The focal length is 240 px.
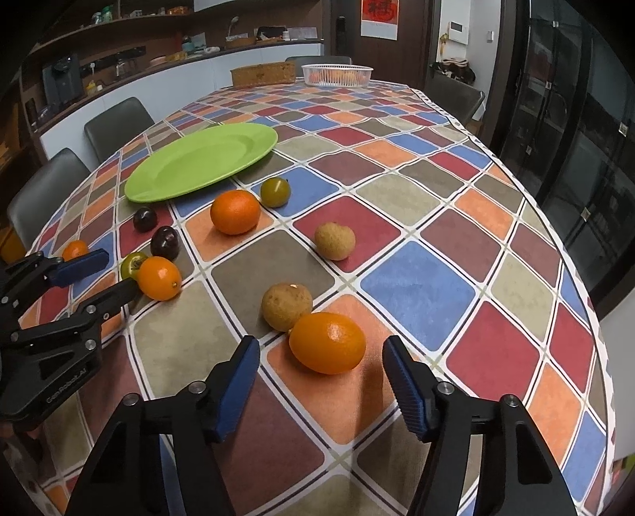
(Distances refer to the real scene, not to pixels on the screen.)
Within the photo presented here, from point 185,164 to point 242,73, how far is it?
2.542 ft

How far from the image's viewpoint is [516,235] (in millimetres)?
200

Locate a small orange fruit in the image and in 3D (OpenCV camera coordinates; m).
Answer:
(328,342), at (0.003, 0.032, 0.111)

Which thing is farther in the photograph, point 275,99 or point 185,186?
point 275,99

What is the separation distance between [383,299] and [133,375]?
0.580ft

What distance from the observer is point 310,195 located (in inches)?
8.87

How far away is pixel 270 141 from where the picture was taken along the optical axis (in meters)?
0.271

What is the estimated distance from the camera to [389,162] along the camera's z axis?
27.4cm

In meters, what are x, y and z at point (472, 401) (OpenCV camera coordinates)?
(0.054, 0.046, 0.067)

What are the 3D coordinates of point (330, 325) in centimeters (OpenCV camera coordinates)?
(0.4, 2.5, 11.5)

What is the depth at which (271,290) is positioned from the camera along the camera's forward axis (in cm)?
13.2

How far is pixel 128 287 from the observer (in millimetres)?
133

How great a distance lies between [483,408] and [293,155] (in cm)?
30.7

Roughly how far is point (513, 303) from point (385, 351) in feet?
0.421

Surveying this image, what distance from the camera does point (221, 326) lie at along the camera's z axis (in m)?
0.142

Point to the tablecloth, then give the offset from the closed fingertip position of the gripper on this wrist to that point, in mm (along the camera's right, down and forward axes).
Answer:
(416, 285), offset (65, -28, 32)

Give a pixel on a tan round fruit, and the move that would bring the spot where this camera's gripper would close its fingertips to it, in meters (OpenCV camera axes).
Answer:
[286, 306], offset (-0.019, -0.019, -0.003)

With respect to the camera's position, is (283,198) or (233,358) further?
(283,198)

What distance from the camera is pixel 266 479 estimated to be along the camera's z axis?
0.088 metres
